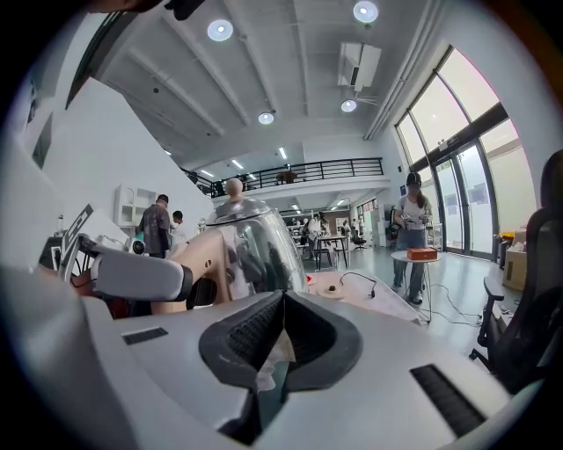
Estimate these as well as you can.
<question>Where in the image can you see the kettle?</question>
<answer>x=255, y=241</answer>
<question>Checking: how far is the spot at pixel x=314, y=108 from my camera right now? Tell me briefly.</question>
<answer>Maybe 3.84 m.</answer>
